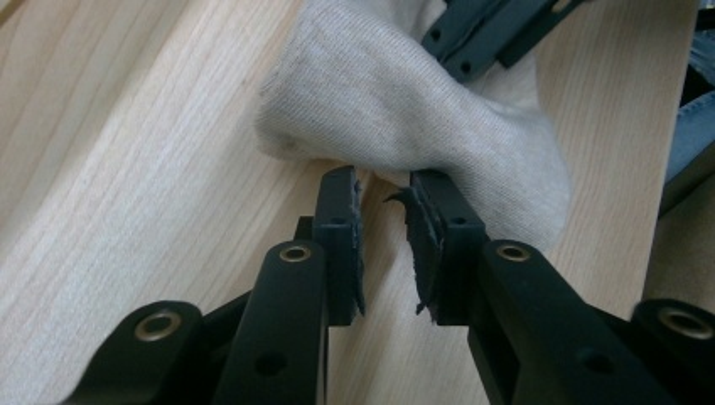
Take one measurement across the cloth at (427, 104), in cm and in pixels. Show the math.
True span ≈ 8.0 cm
Endpoints: (285, 52), (560, 154)
Span in the image = √((560 − 285)² + (154 − 52)²) = 293 px
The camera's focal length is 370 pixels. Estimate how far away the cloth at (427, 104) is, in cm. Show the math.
Depth = focal length × true span / span in the image = 370 × 8.0 / 293 = 10.1 cm
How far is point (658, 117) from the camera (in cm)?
14.9
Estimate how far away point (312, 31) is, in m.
0.090
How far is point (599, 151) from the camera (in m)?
0.141
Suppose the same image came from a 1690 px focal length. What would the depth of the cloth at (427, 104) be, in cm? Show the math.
Depth = focal length × true span / span in the image = 1690 × 8.0 / 293 = 46.1 cm
